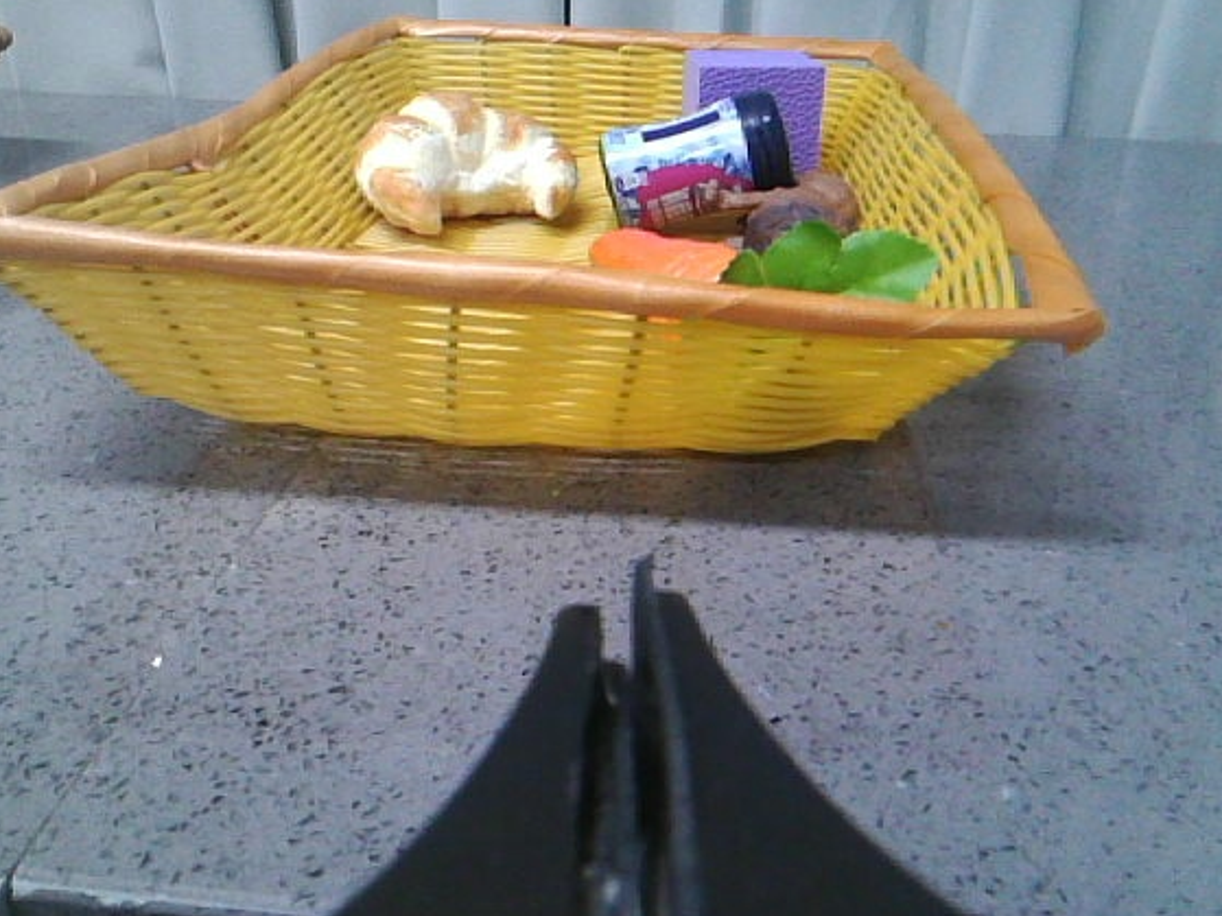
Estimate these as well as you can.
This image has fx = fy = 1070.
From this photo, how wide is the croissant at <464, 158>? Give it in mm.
My estimate is 57 millimeters.
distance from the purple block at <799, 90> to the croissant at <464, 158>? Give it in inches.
Looks like 6.1 inches.
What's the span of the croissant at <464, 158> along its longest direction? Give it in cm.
Around 9.5 centimeters, longest side.
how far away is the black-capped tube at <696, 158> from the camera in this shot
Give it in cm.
Approximately 45.2 centimeters.
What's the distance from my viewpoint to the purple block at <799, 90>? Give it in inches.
I'd say 19.5 inches.
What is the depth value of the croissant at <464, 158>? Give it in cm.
The croissant at <464, 158> sits about 47.8 centimeters away.
